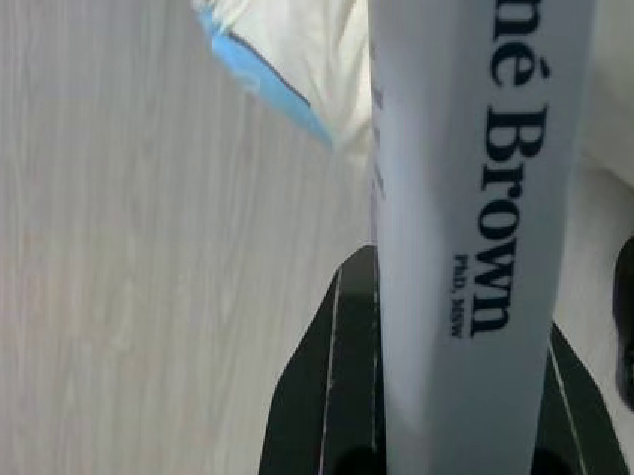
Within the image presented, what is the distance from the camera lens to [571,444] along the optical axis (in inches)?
2.59

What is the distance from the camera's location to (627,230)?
1.943ft

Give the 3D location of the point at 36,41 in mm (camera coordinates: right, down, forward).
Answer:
(-354, -250, 800)

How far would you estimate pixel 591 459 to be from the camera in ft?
0.21

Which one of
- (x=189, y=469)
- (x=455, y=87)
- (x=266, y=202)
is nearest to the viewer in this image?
(x=455, y=87)

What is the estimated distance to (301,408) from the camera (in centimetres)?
6.9

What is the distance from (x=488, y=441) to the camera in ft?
0.19

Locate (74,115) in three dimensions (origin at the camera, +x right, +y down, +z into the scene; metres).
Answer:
(-0.304, -0.154, 0.795)

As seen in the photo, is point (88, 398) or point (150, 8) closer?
point (150, 8)

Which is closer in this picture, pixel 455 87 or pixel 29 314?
pixel 455 87

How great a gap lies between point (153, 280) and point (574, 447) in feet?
2.50

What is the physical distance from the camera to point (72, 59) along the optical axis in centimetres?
78.5

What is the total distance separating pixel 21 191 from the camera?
847 mm

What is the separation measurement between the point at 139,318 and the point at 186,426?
0.15 meters

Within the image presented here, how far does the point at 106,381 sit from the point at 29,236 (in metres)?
0.22

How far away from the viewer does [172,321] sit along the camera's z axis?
0.80 metres

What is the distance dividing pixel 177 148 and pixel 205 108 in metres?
0.06

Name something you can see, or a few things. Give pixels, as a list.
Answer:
- grey book (477, 145)
